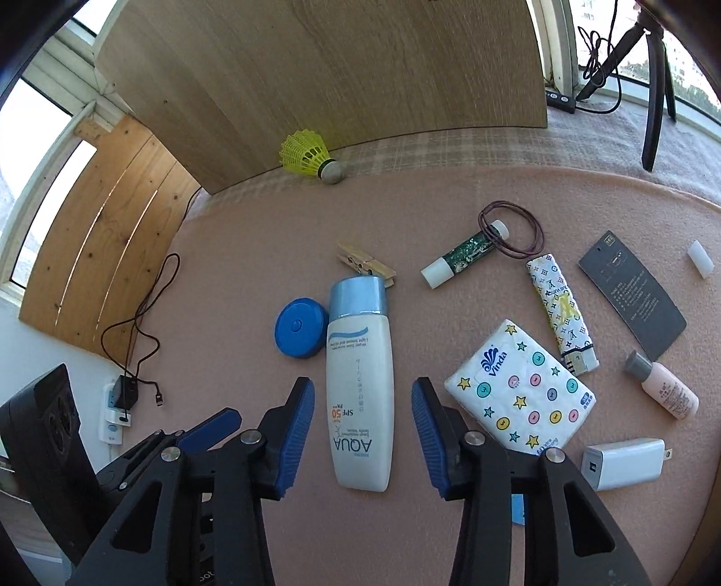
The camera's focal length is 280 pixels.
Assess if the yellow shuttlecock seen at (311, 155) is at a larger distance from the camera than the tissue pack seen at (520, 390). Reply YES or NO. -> YES
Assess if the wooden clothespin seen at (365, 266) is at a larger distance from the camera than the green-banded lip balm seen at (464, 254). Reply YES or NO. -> YES
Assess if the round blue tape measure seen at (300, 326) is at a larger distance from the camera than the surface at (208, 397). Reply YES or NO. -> NO
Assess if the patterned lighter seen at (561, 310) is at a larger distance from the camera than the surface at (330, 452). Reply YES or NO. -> NO
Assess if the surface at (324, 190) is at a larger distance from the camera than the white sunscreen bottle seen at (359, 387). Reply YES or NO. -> YES
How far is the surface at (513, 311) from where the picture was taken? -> 16 cm
